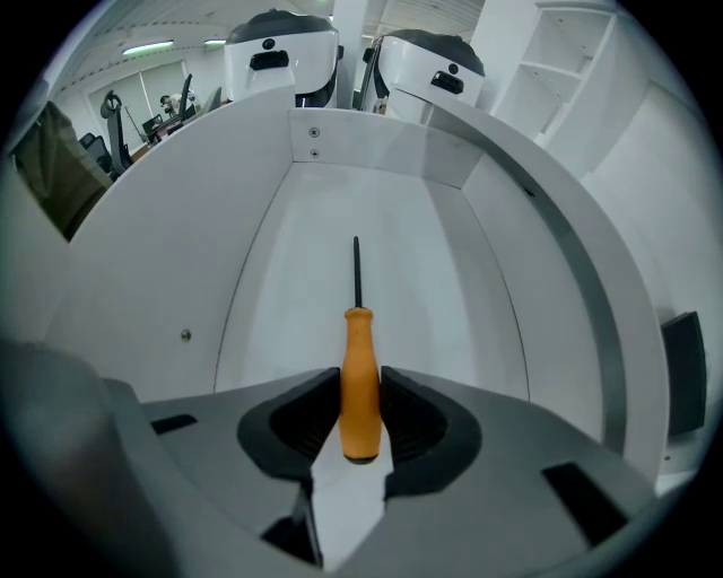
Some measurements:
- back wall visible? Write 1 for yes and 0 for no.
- 1
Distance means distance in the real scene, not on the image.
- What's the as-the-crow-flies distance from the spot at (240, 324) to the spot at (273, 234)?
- 9.2 cm.
